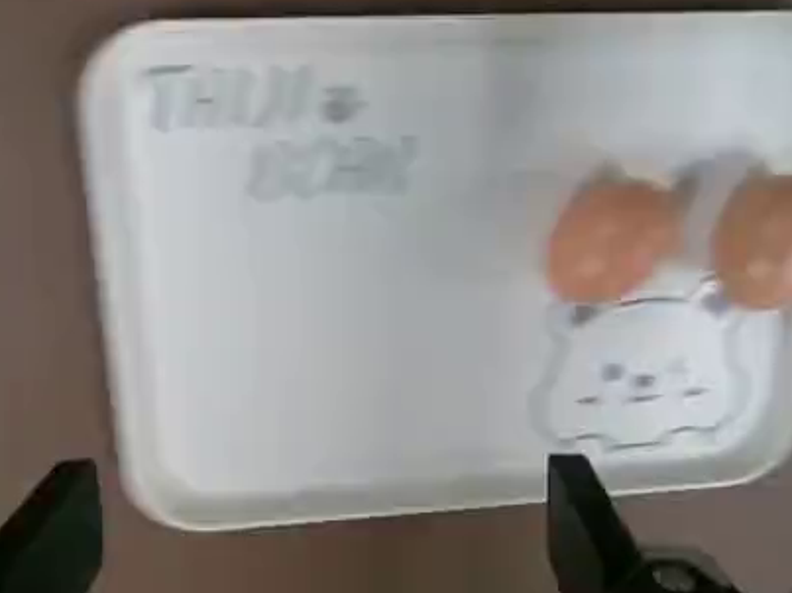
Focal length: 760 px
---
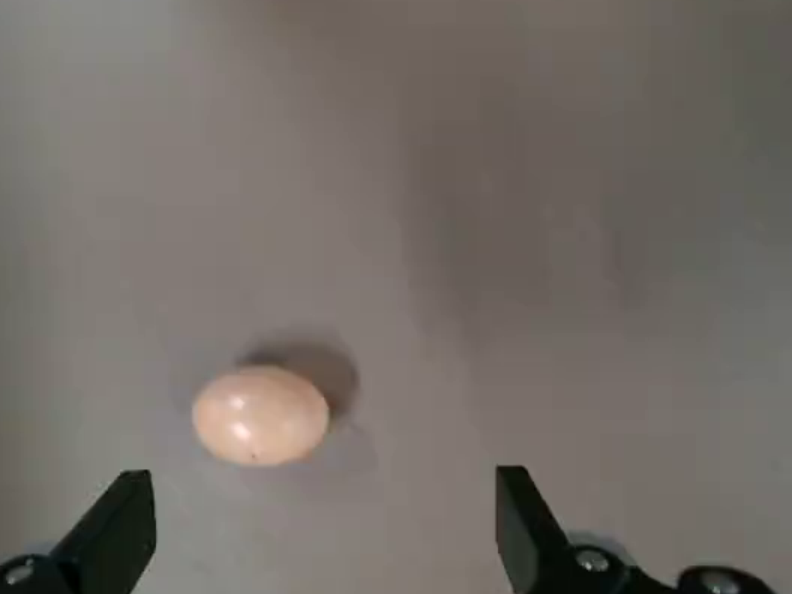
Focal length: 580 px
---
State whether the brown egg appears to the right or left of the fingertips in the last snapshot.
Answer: left
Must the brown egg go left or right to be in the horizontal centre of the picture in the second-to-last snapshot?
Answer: left
